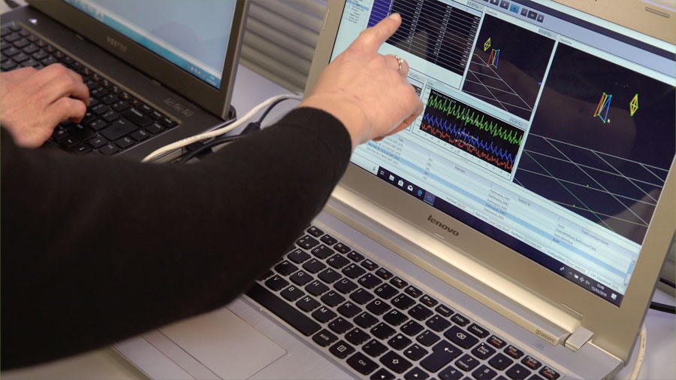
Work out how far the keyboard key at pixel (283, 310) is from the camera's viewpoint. About 41.1 in.
